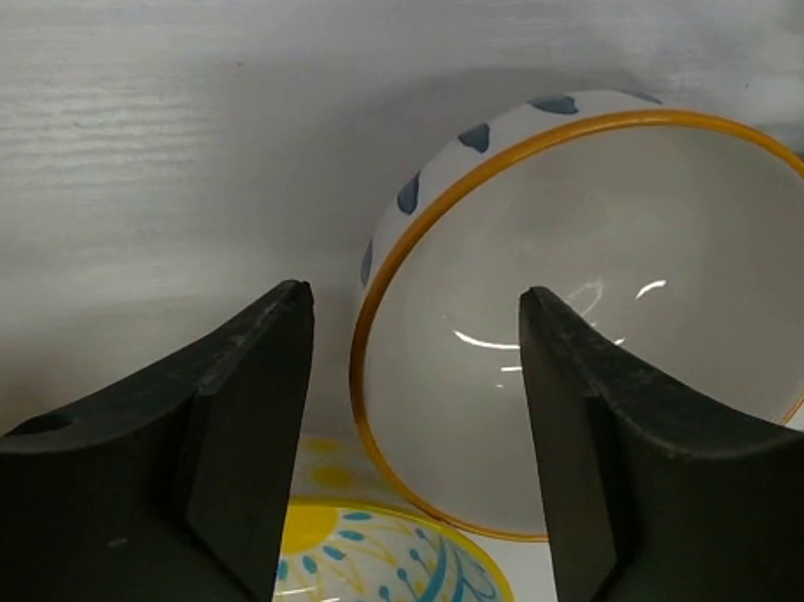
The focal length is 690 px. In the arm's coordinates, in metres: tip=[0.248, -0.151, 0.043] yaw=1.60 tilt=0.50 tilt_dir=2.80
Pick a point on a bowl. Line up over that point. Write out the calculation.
Bowl: at (678, 226)
Going straight down, the gripper lands at: (396, 232)
Error right in the picture ≈ 0.081 m
Error up in the picture ≈ -0.006 m
Picture right, in the arm's axes = (cos(yaw), sin(yaw)) = (cos(1.60), sin(1.60)) = (-0.029, 1.000)
Picture up, in the arm's axes = (-sin(yaw), cos(yaw)) = (-1.000, -0.029)
Move = error right × picture right + error up × picture up = 0.081 × (-0.029, 1.000) + (-0.006) × (-1.000, -0.029) = (0.004, 0.081) m
New position = tip + move = (0.248, -0.151) + (0.004, 0.081) = (0.252, -0.070) m
Length of the move = √(0.004² + 0.081²) = 0.081 m
Lined up to begin with (within 0.02 m)? 0.081 ≥ 0.02, so no
